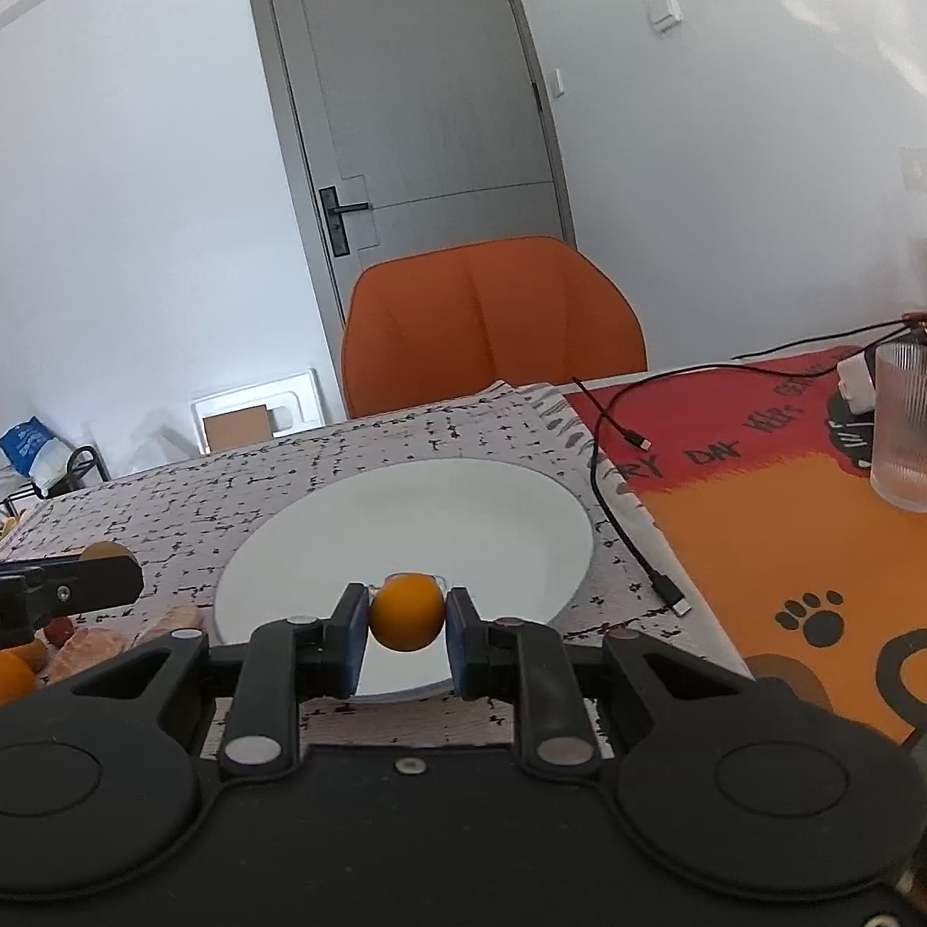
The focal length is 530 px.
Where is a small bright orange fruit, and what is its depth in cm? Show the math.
Location: (407, 622)
Endpoints: (407, 572), (407, 652)
Span in pixels = 652 − 572 = 80 px
True span ≈ 1.9 cm
Distance from the camera = focal length × true span ÷ span in pixels = 530 × 1.9 ÷ 80 = 12.6 cm
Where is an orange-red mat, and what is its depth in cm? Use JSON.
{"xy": [824, 541], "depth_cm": 25.6}
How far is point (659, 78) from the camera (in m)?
0.809
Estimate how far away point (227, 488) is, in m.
0.499
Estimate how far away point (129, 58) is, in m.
1.244
